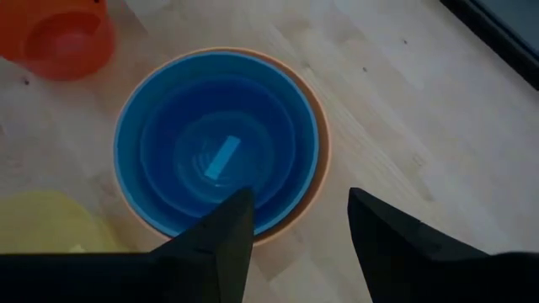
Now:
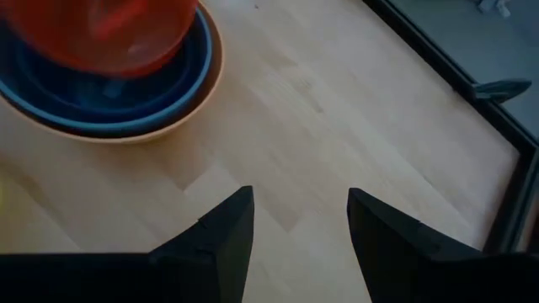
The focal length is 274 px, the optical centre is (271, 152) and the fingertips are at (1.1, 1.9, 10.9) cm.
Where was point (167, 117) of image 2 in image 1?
[275, 226]
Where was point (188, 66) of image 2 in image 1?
[291, 164]
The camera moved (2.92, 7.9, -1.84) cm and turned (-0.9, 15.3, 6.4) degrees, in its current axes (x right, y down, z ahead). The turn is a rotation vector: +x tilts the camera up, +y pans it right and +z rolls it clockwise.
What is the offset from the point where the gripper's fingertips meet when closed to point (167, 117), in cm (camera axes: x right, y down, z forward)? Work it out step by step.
In image 1: (275, 226)
Lens distortion: small
Without the rotation = (275, 226) rotated by (0.9, -15.3, -6.4) degrees = (209, 227)
Shift in y = 227 - 117 = 110 px
Pixels from centre = 227 - 152 = 75 px
Depth = (focal length * move down - pixels from centre * move ahead) / shift = (274 * 7.9 - 75 * (-1.84)) / 110 = (2164.6 - (-138)) / 110 = 2302.6 / 110 = 20.9 cm
Right of the camera = (x - centre x) * depth / focal length = (167 - 271) * 20.9 / 274 = -7.9 cm
Down from the camera = (y - centre y) * depth / focal length = (117 - 152) * 20.9 / 274 = -2.7 cm
Offset = (right, down, depth) - fingertips = (-7.9, -2.7, 20.9) - (1.1, 1.9, 10.9) = (-9.0, -4.6, 10.0) cm
Would the fingertips close on that exact spot? no
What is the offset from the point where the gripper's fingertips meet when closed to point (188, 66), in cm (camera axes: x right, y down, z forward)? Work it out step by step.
In image 1: (291, 164)
Lens distortion: small
Without the rotation = (291, 164) rotated by (0.9, -15.3, -6.4) degrees = (218, 162)
Shift in y = 162 - 66 = 96 px
Pixels from centre = 162 - 152 = 10 px
Depth = (focal length * move down - pixels from centre * move ahead) / shift = (274 * 7.9 - 10 * (-1.84)) / 96 = (2164.6 - (-18.4)) / 96 = 2183 / 96 = 22.7 cm
Right of the camera = (x - centre x) * depth / focal length = (188 - 271) * 22.7 / 274 = -6.9 cm
Down from the camera = (y - centre y) * depth / focal length = (66 - 152) * 22.7 / 274 = -7.1 cm
Offset = (right, down, depth) - fingertips = (-6.9, -7.1, 22.7) - (1.1, 1.9, 10.9) = (-8.0, -9.0, 11.8) cm
Would the fingertips close on that exact spot? no
